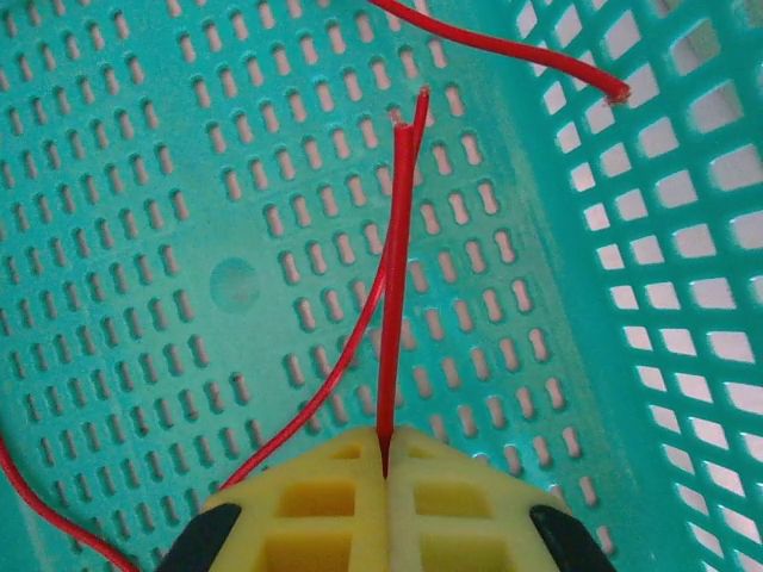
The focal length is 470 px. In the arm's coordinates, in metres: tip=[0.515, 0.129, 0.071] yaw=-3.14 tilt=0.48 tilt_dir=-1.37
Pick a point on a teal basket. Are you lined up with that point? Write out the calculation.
Teal basket: at (197, 148)
Where the gripper would land: (401, 399)
Error right in the picture ≈ -0.064 m
Error up in the picture ≈ 0.077 m
Picture right, in the arm's axes = (cos(yaw), sin(yaw)) = (cos(-3.14), sin(-3.14)) = (-1.000, -0.002)
Picture up, in the arm's axes = (-sin(yaw), cos(yaw)) = (0.002, -1.000)
Move = error right × picture right + error up × picture up = -0.064 × (-1.000, -0.002) + 0.077 × (0.002, -1.000) = (0.064, -0.077) m
Goal = tip + move = (0.515, 0.129) + (0.064, -0.077) = (0.579, 0.052) m
Distance to move = √(0.064² + (-0.077)²) = 0.100 m
Lined up (within 0.02 m)? 0.100 ≥ 0.02, so no
